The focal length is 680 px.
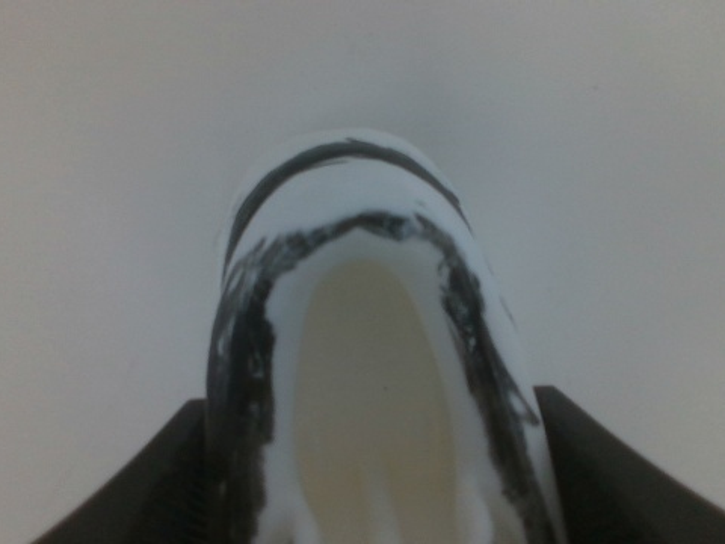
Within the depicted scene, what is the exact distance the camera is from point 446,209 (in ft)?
0.508

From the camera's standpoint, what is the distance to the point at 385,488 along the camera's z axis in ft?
0.320

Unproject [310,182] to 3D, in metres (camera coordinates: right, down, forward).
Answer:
(-0.008, -0.014, 0.104)

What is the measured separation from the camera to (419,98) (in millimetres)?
153

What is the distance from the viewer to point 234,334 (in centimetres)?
9.4

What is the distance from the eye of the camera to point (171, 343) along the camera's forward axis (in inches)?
5.95

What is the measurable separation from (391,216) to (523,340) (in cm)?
7.7

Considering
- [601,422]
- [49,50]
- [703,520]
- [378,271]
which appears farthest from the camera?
[601,422]

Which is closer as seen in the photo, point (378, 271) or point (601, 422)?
point (378, 271)

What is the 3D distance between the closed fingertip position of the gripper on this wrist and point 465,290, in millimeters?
50

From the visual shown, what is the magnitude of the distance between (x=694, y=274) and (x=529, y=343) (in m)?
0.043

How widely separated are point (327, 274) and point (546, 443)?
42mm

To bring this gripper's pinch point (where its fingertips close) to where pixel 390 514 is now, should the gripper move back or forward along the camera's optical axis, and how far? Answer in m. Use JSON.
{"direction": "back", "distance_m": 0.023}

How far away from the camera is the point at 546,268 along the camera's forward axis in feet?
0.525

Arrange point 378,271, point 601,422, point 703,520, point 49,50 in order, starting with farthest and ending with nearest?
point 601,422
point 49,50
point 378,271
point 703,520

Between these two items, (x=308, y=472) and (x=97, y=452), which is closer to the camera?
(x=308, y=472)

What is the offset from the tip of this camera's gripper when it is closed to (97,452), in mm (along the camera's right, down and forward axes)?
(-61, 9, 32)

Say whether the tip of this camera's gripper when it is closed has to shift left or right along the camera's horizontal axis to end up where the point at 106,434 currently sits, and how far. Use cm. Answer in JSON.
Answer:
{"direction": "left", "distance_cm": 5.9}

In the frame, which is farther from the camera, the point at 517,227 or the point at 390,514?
the point at 517,227

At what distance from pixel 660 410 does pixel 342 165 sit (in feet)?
0.318

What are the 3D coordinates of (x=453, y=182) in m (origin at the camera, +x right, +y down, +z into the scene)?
(0.021, -0.020, 0.155)

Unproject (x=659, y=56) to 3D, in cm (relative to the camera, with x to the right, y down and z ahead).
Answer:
(6.8, -5.0, 15.9)

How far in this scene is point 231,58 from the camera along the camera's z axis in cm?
14.8

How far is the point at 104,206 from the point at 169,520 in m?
0.081

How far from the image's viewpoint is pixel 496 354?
0.499 ft

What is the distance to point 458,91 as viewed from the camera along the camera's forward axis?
6.06 inches

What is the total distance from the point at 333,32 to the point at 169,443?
9.5cm
